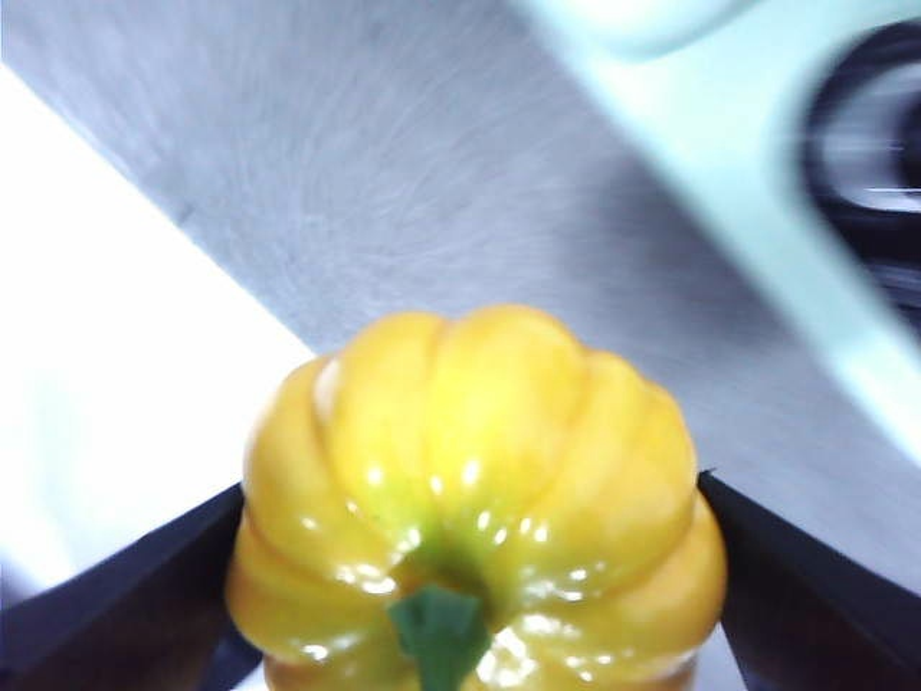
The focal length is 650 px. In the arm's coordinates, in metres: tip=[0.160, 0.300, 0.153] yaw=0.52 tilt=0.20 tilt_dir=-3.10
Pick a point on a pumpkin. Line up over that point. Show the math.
Pumpkin: pixel (475, 497)
Going straight down, the gripper lands at: (477, 499)
Error right in the picture ≈ 0.005 m
Error up in the picture ≈ 0.018 m
Picture right, in the arm's axes = (cos(yaw), sin(yaw)) = (cos(0.52), sin(0.52)) = (0.868, 0.497)
Picture up, in the arm's axes = (-sin(yaw), cos(yaw)) = (-0.497, 0.868)
Move = error right × picture right + error up × picture up = 0.005 × (0.868, 0.497) + 0.018 × (-0.497, 0.868) = (-0.005, 0.018) m
Goal = tip + move = (0.160, 0.300) + (-0.005, 0.018) = (0.155, 0.318) m
Distance to move = √((-0.005)² + 0.018²) = 0.019 m
Lined up already (within 0.02 m)? 0.019 < 0.02, so yes
